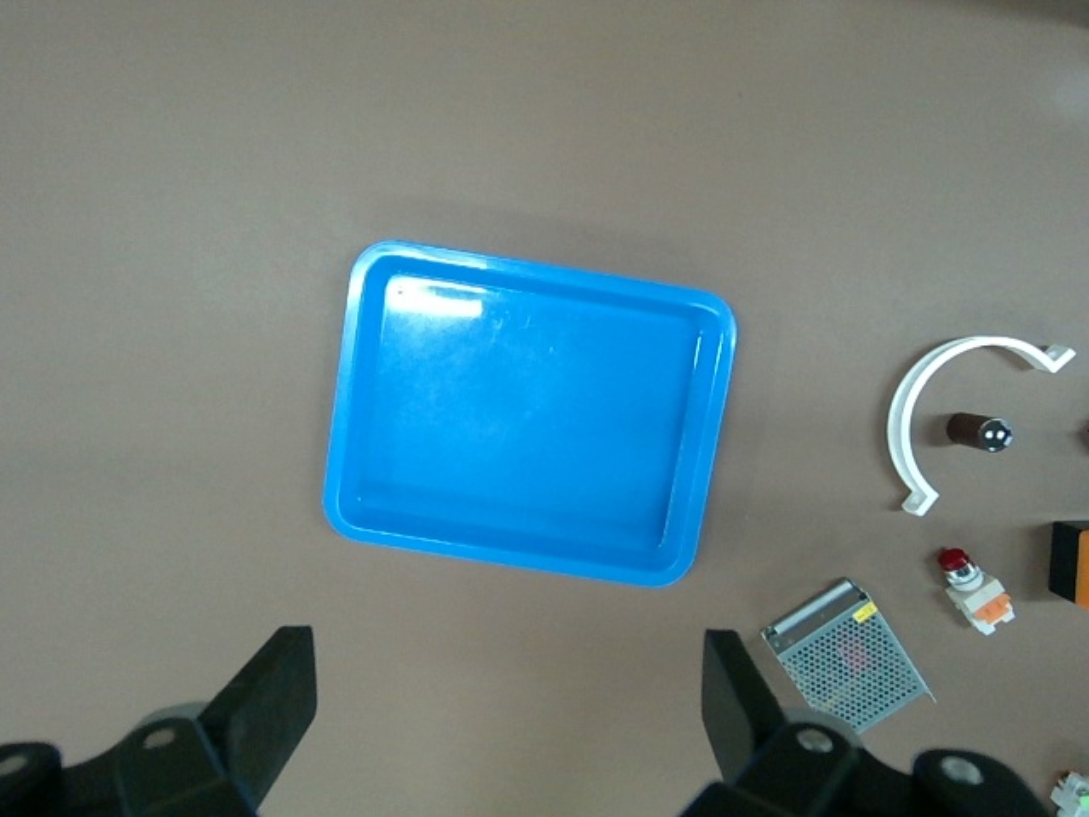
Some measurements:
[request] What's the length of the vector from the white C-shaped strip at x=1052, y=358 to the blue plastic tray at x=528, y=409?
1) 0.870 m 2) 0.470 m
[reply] 2)
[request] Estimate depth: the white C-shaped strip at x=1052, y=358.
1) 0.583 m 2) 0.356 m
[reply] 1)
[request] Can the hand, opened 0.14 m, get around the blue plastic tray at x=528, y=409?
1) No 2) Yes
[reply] 1)
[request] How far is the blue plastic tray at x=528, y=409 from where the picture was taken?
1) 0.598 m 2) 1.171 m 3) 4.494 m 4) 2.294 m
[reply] 1)
